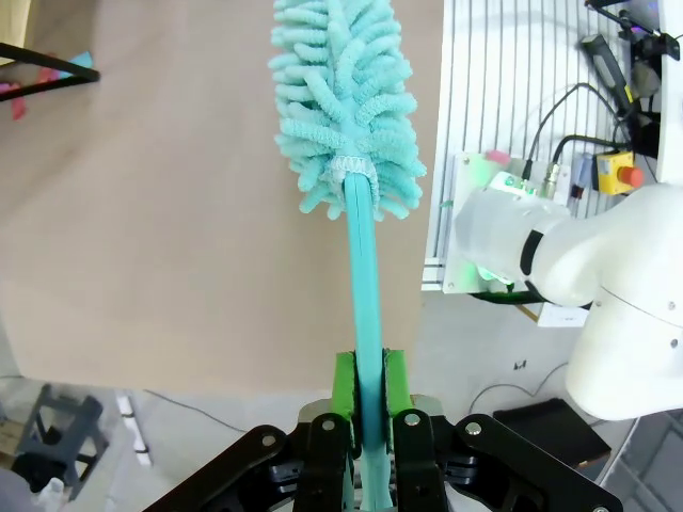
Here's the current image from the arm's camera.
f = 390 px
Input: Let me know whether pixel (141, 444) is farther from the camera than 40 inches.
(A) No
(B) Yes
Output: (B)
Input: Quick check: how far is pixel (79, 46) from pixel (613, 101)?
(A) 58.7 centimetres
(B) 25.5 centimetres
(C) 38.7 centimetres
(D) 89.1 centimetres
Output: (D)
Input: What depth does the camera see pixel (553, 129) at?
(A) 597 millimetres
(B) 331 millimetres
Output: (A)
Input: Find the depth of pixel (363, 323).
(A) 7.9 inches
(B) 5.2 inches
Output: (B)
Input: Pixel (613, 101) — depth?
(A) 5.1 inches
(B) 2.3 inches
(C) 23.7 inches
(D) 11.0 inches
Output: (C)
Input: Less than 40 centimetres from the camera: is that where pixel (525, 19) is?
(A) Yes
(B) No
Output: (B)
